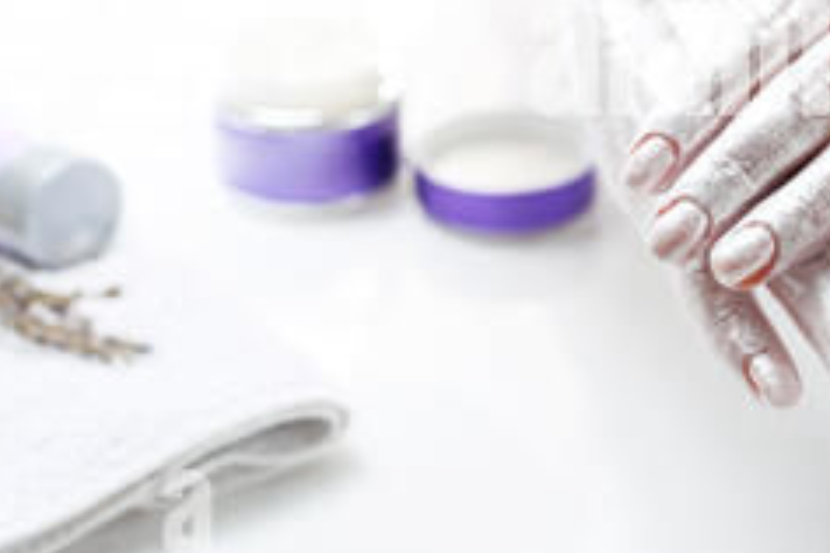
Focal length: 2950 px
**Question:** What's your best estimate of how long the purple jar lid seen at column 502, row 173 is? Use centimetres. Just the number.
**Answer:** 6.3

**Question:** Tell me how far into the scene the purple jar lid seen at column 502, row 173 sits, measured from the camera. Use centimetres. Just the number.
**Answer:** 105.6

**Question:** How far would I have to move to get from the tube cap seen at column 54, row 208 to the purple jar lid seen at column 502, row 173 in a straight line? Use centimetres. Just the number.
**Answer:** 16.1

